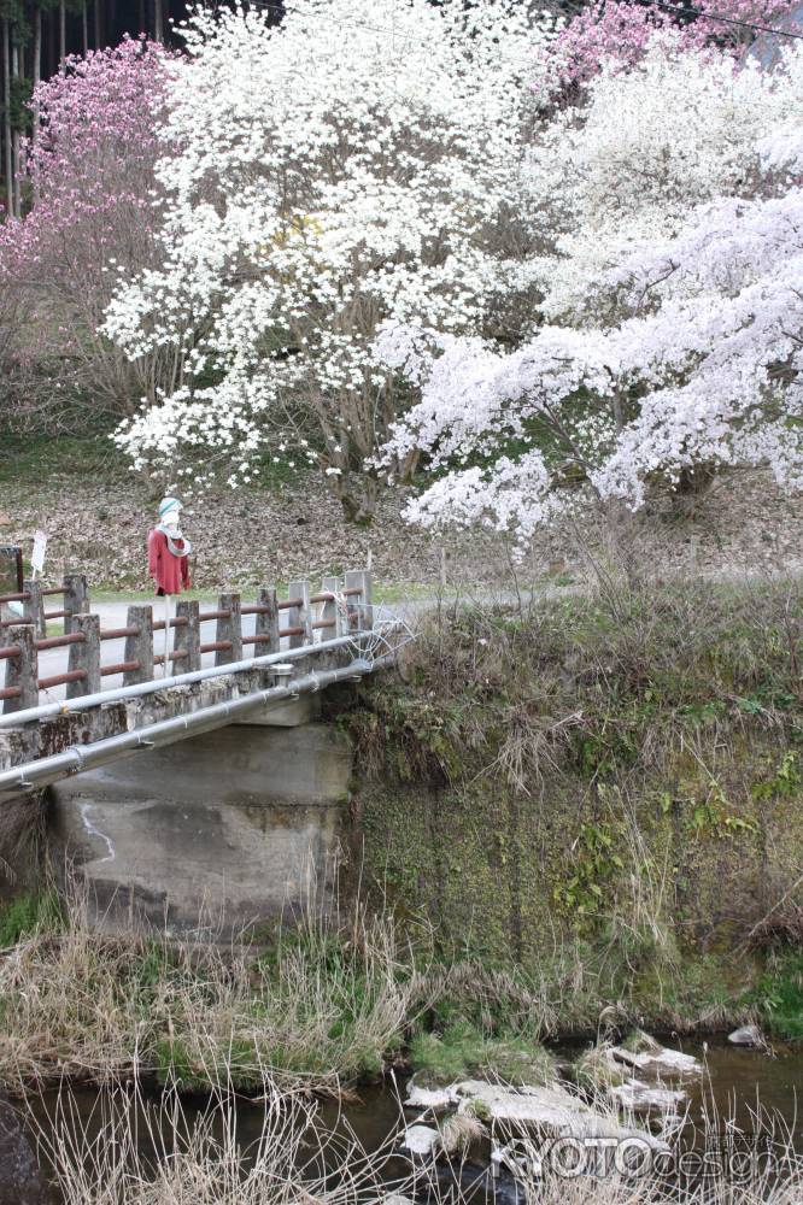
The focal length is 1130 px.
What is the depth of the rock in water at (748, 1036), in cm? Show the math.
Edges: (727, 1036), (764, 1038)
Actual span ≈ 33.4 cm
Apparent span = √((764 - 727)² + (1038 - 1036)²) = 37 px
Distance = focal length × actual span / apparent span = 1130 × 33.4 / 37 = 1020.1 cm
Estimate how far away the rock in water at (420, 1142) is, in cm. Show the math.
Edges: (403, 1135), (436, 1145)
Actual span ≈ 26.1 cm
Apparent span = √((436 - 403)² + (1145 - 1135)²) = 34 px
Distance = focal length × actual span / apparent span = 1130 × 26.1 / 34 = 867.4 cm
